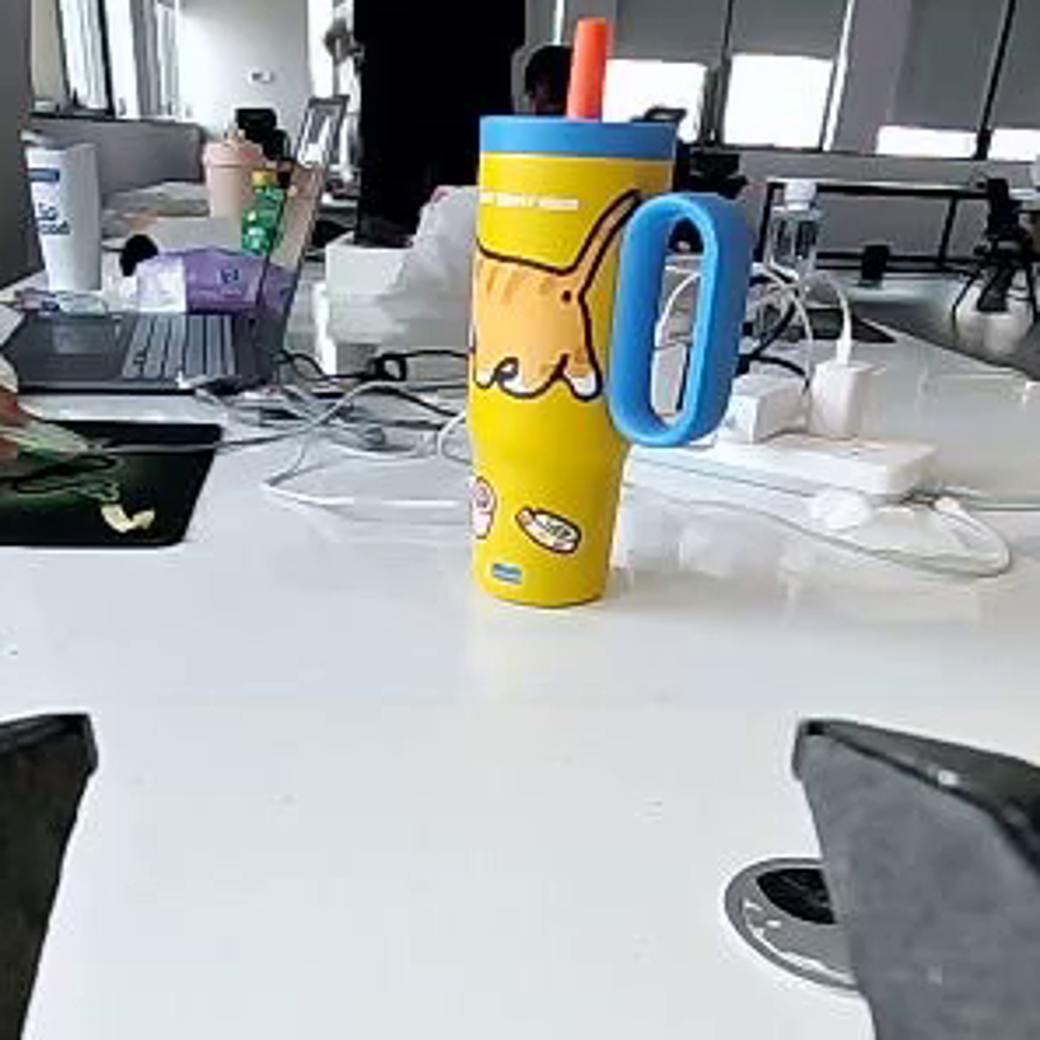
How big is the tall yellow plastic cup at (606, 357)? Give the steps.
Physical size ≈ 20.4 cm
Edges: (595, 597), (618, 124)
Apparent size = √((618 - 595)² + (597 - 124)²) = 474 px
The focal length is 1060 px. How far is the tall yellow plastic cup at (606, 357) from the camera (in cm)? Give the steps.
Distance = focal length × physical size / apparent size = 1060 × 20.4 / 474 = 45.6 cm
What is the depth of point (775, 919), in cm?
29.8
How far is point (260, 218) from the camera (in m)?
1.283
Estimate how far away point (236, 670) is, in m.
0.434
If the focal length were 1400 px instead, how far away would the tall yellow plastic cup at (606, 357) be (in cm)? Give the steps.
Distance = focal length × physical size / apparent size = 1400 × 20.4 / 474 = 60.3 cm
